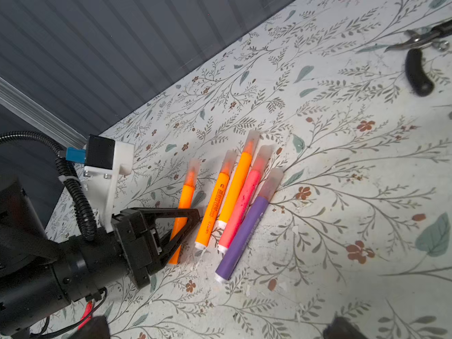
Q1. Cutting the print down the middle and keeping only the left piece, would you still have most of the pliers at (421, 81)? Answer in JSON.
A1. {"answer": "no"}

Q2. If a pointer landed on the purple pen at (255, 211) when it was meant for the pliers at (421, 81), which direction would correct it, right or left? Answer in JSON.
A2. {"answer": "right"}

